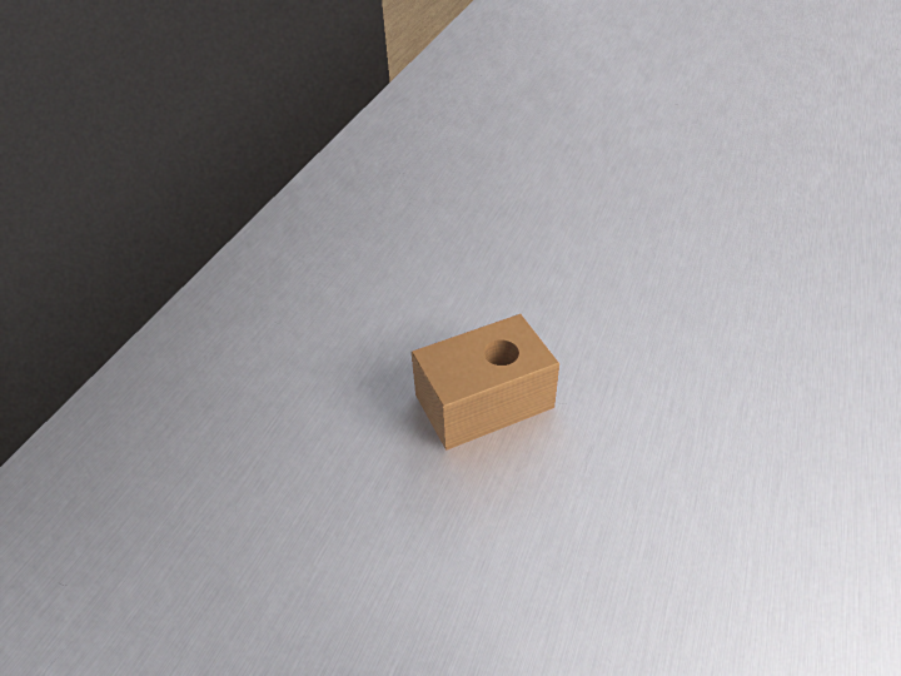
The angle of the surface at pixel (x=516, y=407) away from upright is 0 deg.
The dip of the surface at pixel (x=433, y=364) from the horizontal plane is 0 deg.
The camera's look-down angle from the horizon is 45 deg.
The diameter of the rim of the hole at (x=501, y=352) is 1.7 cm.
